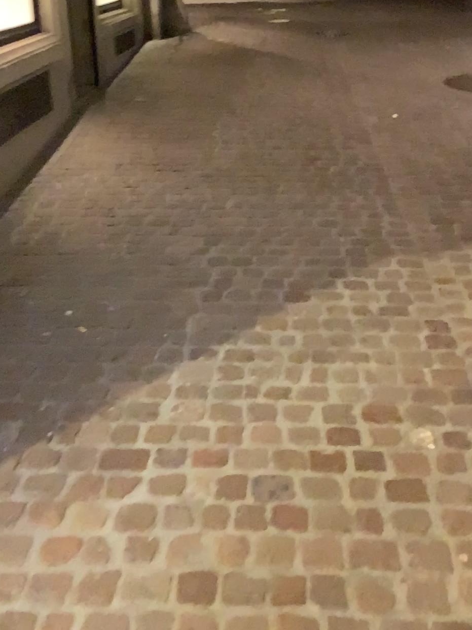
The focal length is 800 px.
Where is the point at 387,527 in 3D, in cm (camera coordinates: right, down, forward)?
(36, 50, 192)

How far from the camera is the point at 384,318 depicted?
2.85 metres

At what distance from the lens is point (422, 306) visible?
9.57ft

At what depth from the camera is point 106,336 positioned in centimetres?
275

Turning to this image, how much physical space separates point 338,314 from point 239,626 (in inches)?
55.2

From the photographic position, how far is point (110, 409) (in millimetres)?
2383

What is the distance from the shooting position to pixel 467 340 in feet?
8.83

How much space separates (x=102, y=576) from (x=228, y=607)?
0.29 meters

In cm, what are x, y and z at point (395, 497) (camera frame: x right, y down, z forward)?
(39, 45, 202)

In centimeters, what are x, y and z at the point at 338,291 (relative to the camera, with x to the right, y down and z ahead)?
(39, -9, 304)

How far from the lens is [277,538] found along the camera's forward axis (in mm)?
1898

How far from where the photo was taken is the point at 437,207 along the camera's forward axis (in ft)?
12.5

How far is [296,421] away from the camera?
2318 mm

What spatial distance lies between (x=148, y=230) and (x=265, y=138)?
5.24 feet

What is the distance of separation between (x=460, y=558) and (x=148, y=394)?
103 cm

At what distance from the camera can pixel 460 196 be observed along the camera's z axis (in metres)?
3.94

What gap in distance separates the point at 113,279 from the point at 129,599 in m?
1.60
